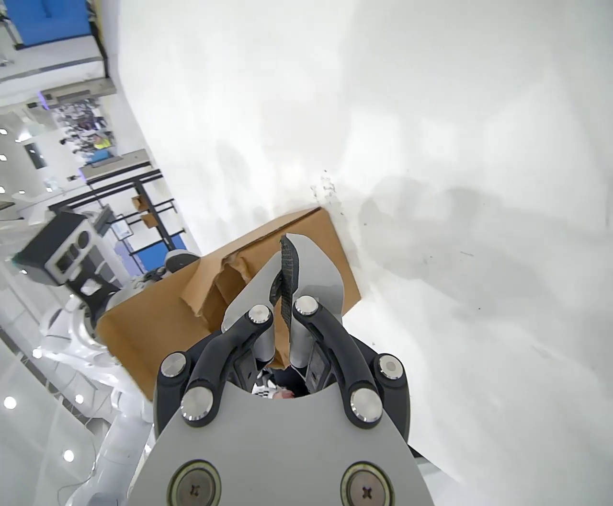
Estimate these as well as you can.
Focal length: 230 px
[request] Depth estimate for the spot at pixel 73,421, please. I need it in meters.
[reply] about 3.758 meters
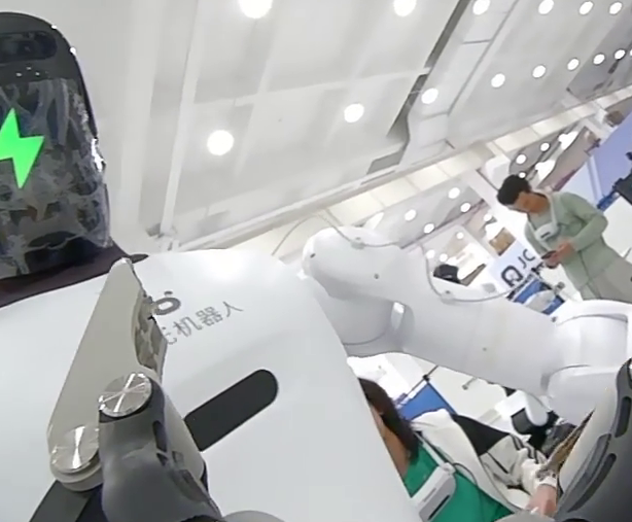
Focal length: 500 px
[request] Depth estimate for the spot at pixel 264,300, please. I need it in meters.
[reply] about 0.371 meters
